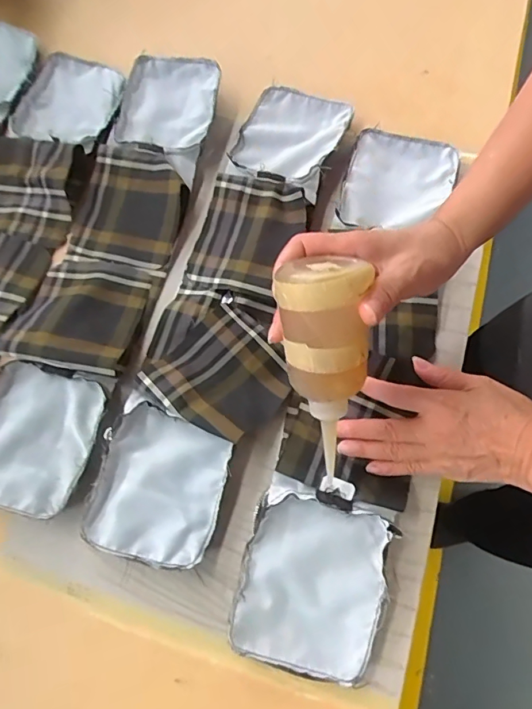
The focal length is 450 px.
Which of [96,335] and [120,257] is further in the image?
[120,257]

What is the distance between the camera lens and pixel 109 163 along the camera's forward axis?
51.2 centimetres

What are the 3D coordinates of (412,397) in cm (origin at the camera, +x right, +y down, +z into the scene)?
(12.5, 3.7, 38.9)

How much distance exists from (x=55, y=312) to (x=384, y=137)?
40.1cm

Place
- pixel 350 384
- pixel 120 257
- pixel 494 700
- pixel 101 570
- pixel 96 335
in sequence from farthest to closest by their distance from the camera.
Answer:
pixel 494 700
pixel 120 257
pixel 96 335
pixel 101 570
pixel 350 384

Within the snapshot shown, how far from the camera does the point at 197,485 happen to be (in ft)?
1.33

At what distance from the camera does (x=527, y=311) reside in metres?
0.57

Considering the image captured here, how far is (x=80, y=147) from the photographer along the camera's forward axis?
507mm

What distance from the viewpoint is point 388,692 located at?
0.36 meters

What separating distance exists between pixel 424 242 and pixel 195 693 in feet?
1.30

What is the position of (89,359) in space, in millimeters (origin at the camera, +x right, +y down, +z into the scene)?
(-166, 5, 427)

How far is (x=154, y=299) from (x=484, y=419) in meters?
0.34

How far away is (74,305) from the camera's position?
460mm

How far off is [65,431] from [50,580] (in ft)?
0.42

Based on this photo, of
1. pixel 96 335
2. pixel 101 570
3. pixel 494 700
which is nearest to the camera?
pixel 101 570

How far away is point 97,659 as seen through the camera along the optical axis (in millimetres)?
381

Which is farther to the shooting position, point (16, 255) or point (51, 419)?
point (16, 255)

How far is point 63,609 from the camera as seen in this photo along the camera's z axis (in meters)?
0.39

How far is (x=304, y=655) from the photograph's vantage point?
359 mm

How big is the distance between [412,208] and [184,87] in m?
0.30

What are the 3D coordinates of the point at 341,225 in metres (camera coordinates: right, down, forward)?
(0.079, -0.135, 0.477)

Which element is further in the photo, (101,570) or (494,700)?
(494,700)

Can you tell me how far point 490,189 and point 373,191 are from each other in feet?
0.55
